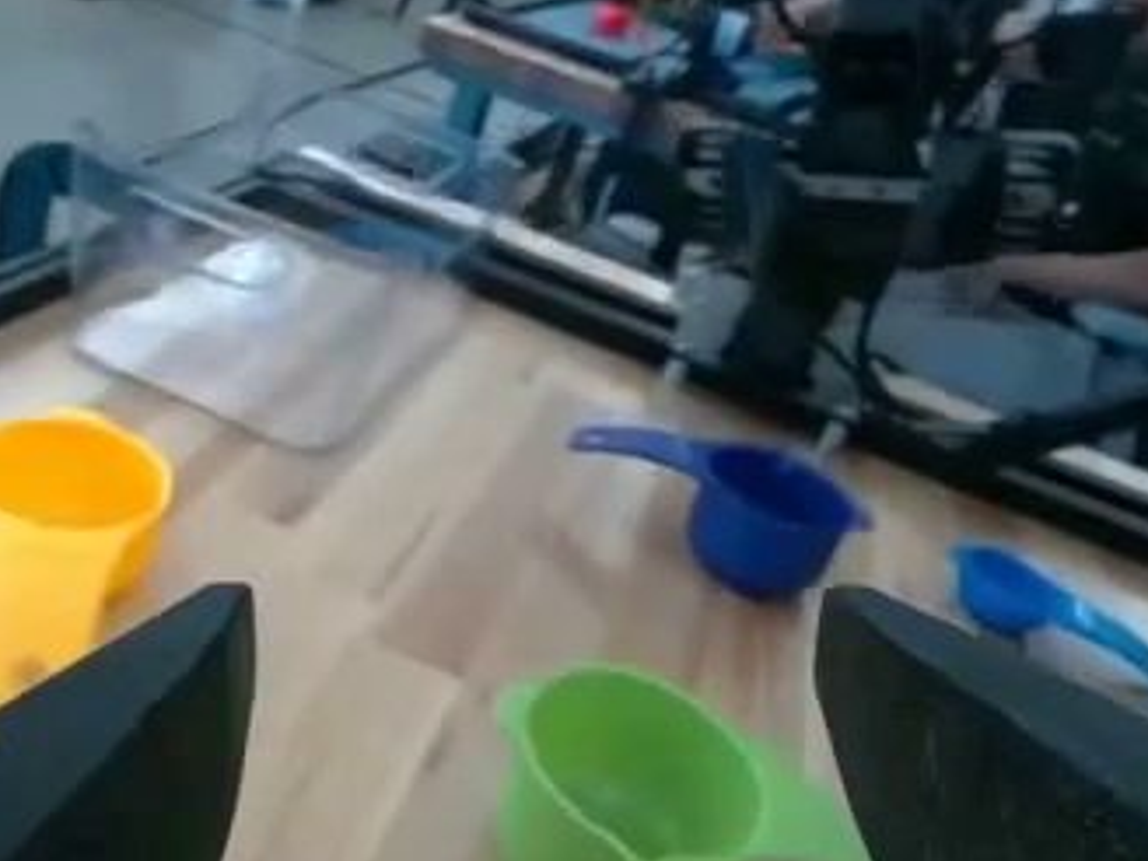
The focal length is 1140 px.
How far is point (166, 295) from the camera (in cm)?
52.0
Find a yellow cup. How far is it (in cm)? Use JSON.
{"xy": [64, 481], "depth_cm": 42.2}
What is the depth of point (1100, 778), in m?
0.069
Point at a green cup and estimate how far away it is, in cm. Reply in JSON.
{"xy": [656, 799], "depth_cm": 37.9}
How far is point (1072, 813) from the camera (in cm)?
7.1
